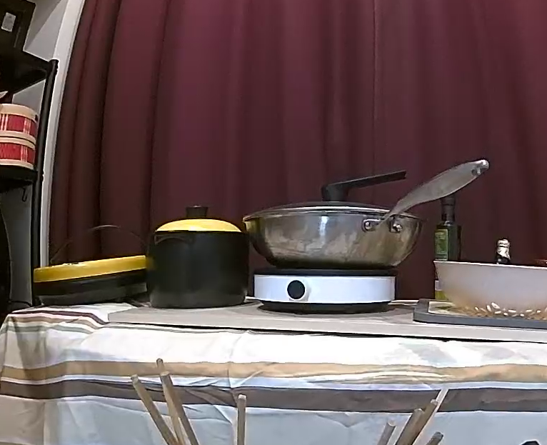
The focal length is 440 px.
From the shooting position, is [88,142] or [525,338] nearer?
[525,338]

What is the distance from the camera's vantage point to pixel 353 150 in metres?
1.131

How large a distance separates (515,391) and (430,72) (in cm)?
86.0

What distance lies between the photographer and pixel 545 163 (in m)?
0.927

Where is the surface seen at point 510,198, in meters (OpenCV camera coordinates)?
(0.571, -0.083, 0.969)

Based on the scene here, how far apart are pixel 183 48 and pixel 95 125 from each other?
0.359m

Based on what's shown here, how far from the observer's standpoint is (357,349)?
1.841 feet

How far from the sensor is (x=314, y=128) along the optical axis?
3.802 feet

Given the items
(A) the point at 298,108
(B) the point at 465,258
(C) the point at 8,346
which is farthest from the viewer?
(A) the point at 298,108

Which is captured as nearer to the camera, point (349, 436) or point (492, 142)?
point (349, 436)

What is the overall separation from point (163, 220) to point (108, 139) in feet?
1.105

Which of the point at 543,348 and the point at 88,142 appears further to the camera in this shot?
the point at 88,142

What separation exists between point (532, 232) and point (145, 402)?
963mm

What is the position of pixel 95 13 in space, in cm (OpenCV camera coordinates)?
(-64.1, -76.6, 133.4)

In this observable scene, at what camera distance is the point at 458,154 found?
101.0cm

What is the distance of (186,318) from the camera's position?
735 mm

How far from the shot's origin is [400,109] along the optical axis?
1059 mm

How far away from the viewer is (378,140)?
107.0 centimetres

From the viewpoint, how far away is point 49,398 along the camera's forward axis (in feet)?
2.368

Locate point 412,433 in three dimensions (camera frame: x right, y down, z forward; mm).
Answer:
(99, 151, 276)

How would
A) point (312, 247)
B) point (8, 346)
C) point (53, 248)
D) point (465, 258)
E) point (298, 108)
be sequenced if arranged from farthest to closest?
point (53, 248) → point (298, 108) → point (465, 258) → point (8, 346) → point (312, 247)

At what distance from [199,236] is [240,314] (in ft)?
0.588

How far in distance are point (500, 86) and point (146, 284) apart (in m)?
0.974
